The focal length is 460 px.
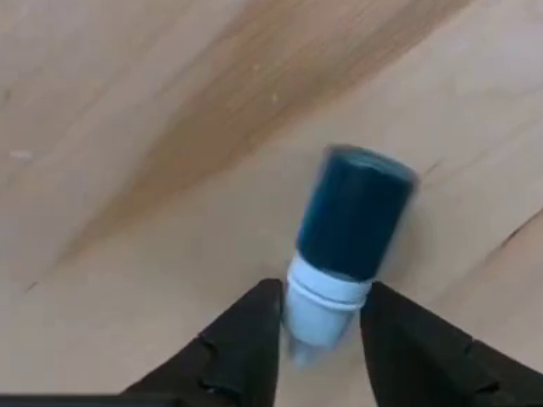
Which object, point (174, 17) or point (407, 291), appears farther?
point (407, 291)

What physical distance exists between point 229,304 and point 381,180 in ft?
0.12

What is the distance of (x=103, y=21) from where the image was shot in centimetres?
7.0

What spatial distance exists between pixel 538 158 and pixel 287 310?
54 millimetres

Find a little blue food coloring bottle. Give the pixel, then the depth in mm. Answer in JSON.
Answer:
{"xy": [348, 235], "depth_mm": 81}

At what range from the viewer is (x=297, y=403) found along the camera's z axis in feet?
0.31

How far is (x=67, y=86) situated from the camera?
0.07 meters

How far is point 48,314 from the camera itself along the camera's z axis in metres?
0.08

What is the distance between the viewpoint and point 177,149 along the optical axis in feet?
0.25

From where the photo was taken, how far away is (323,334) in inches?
3.41

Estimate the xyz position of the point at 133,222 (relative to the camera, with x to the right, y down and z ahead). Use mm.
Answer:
(-23, 3, 79)

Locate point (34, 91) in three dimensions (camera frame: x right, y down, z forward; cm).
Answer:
(-3.6, -1.7, 7.2)

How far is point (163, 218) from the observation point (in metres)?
0.08

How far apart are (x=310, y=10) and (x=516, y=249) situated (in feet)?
0.20

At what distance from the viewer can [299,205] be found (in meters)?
0.08

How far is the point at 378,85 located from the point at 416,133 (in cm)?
1.1
